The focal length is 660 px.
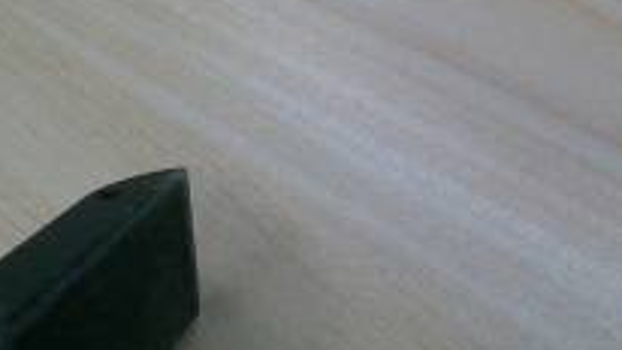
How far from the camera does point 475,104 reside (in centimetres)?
11.0

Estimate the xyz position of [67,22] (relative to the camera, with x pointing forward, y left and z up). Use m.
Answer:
(0.132, 0.045, 0.029)

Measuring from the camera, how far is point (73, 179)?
117mm

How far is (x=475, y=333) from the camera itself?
0.309ft

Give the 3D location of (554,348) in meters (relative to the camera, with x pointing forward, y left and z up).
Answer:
(0.091, -0.035, -0.025)

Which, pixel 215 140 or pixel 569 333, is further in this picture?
pixel 215 140

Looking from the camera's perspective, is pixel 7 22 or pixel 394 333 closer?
pixel 394 333

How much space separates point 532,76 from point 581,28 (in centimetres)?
1.4

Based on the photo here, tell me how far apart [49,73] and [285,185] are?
1.96 inches

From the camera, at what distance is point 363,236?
0.104m

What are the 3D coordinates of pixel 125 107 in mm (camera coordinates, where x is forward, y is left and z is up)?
(121, 32, 12)

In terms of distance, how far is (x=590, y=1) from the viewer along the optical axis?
0.378ft

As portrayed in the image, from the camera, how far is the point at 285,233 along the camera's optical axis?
0.348 feet

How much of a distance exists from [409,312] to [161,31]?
0.229 ft

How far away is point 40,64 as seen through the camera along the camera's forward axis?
0.421ft

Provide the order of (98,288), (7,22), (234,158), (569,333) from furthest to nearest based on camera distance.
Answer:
(7,22) → (234,158) → (569,333) → (98,288)

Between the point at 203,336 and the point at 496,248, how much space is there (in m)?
0.046

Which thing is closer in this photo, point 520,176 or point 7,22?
point 520,176

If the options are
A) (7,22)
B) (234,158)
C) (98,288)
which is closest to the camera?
(98,288)

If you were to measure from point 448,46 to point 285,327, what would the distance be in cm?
5.6

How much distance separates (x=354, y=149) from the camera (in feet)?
0.362

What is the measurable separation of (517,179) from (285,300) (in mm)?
41

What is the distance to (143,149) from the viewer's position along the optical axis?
0.384 ft
